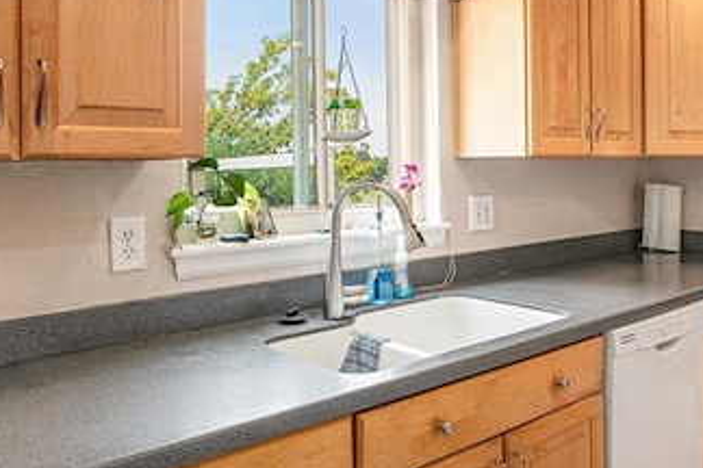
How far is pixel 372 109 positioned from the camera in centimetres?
223

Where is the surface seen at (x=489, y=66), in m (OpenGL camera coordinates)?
(0.44, 0.54, -2.14)

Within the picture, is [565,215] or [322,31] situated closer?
[322,31]

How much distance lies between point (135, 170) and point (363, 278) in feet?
2.35

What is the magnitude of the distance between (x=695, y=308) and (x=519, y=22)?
1.03 metres

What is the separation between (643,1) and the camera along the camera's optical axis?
2.43 metres

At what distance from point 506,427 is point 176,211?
0.91 m

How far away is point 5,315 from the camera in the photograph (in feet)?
5.04

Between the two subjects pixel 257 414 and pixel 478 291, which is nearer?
pixel 257 414

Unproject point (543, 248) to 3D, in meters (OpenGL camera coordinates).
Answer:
(0.73, -0.05, -2.57)

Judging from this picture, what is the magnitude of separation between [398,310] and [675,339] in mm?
824

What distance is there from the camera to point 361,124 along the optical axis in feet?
6.72

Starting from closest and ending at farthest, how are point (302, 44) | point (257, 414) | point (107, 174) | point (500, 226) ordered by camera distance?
point (257, 414) → point (107, 174) → point (302, 44) → point (500, 226)

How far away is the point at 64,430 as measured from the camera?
1167mm

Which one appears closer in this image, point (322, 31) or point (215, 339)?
point (215, 339)

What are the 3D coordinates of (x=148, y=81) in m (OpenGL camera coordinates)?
(-0.38, 0.30, -1.38)

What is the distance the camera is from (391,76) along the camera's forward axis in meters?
2.25

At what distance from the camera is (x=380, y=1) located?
221 centimetres

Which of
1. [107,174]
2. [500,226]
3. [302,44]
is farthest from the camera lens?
[500,226]

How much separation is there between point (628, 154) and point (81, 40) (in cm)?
187

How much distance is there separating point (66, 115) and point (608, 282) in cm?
166

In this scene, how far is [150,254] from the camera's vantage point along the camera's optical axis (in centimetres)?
171

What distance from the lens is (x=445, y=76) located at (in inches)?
88.8
